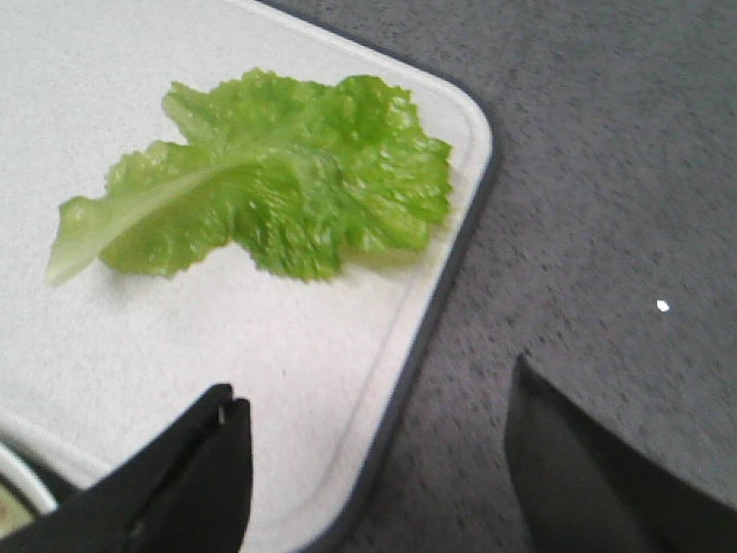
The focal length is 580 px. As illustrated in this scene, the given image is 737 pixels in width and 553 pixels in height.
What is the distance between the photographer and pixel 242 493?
0.11 meters

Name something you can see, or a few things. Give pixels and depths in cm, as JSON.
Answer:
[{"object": "lettuce", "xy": [275, 188], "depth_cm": 23.4}]

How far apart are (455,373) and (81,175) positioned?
17.8 centimetres

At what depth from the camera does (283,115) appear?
0.850ft

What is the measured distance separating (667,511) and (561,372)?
0.592 ft

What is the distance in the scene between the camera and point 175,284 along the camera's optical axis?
22.9 cm

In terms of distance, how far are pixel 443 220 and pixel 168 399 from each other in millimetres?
137

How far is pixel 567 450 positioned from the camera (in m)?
0.09

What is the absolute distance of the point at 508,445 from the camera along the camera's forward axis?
116mm

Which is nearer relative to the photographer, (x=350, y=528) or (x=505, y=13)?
(x=350, y=528)

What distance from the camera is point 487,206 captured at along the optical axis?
0.914ft

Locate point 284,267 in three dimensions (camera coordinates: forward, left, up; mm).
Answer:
(236, 34, 4)

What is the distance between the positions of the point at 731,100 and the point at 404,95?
209 mm

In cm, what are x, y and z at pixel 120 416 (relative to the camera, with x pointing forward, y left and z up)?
(20.1, 8.5, -4.8)

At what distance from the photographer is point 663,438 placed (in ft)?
0.77

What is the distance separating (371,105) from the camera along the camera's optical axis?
264 mm

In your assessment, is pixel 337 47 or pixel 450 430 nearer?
pixel 450 430

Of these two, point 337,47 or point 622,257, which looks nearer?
point 622,257
